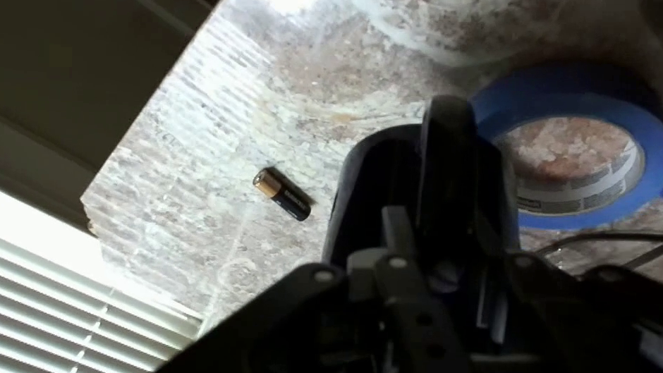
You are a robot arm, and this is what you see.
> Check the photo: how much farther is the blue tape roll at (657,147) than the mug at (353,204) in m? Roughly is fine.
0.04
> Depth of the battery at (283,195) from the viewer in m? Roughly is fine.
0.37
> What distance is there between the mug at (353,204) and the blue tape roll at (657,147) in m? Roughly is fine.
0.15
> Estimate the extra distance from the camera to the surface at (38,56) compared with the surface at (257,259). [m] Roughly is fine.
0.24
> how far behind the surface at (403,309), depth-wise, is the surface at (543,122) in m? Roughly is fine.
0.18
